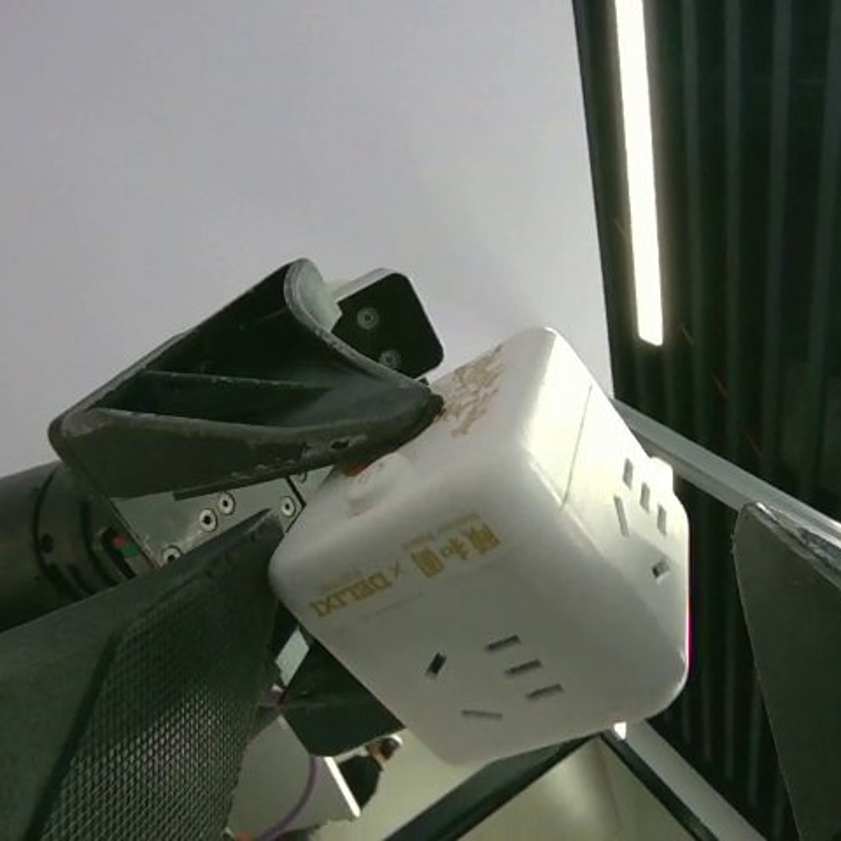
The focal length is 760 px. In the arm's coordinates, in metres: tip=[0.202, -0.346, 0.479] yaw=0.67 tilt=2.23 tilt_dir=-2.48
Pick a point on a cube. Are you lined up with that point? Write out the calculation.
Cube: at (496, 544)
Going straight down, the gripper lands at: (355, 623)
Gap right in the image ~ 0.014 m
Gap up in the image ~ -0.024 m (as if seen from straight overhead; perspective puts the point's pixel above the landing spot)
Image right, in the arm's axes = (cos(yaw), sin(yaw)) = (cos(0.67), sin(0.67)) = (0.784, 0.621)
Image up, in the arm's axes = (-sin(yaw), cos(yaw)) = (-0.621, 0.784)
Move = gap right * image right + gap up * image up = 0.014 * (0.784, 0.621) + (-0.024) * (-0.621, 0.784) = (0.026, -0.010) m
New position = tip + move = (0.202, -0.346) + (0.026, -0.010) = (0.228, -0.356) m
Length of the move = sqrt(0.026**2 + (-0.010)**2) = 0.028 m
Lined up (within 0.02 m)? 0.028 >= 0.02, so no
